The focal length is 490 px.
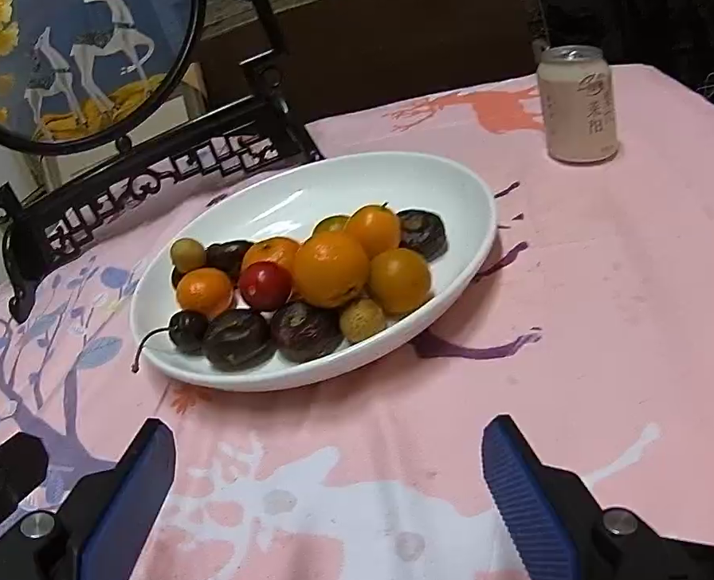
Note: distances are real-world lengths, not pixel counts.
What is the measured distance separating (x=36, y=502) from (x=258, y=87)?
443 millimetres

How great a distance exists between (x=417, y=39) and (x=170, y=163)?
0.78 m

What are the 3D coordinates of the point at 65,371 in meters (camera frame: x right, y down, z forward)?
(-0.231, 0.065, 0.337)

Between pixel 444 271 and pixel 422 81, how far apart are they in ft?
3.08

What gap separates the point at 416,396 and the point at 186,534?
0.13 metres

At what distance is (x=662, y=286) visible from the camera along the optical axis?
0.774 feet

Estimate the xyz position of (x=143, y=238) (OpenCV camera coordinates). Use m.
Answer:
(-0.233, -0.057, 0.498)

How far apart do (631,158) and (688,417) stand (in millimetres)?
255

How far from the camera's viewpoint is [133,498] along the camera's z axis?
84 millimetres

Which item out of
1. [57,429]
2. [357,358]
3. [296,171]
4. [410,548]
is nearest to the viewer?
[410,548]

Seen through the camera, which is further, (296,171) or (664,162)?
(296,171)

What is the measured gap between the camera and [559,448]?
189 millimetres

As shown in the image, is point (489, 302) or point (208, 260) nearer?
point (489, 302)

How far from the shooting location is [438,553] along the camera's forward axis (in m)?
0.17

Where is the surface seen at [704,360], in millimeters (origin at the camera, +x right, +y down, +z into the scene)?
(167, 33, 191)

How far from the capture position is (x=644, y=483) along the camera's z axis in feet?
0.53

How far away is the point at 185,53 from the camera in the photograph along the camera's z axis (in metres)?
0.45

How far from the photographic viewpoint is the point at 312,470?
0.717 ft

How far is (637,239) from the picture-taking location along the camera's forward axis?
274mm

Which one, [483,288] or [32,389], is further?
[32,389]

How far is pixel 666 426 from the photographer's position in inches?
6.89

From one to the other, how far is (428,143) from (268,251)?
0.25 meters

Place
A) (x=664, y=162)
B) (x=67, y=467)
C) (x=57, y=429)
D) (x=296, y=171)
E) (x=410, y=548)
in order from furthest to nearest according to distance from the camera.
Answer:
(x=296, y=171) → (x=664, y=162) → (x=57, y=429) → (x=67, y=467) → (x=410, y=548)
